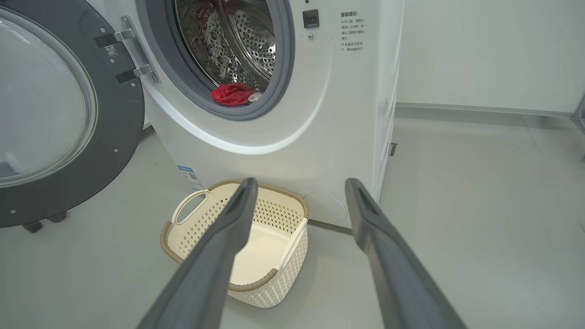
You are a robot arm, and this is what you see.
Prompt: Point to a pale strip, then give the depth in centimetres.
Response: (x=457, y=109), 84.0 cm

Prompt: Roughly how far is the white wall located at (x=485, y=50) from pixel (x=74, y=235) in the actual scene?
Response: approx. 145.7 cm

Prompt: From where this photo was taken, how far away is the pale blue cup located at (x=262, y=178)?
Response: pale blue cup not found

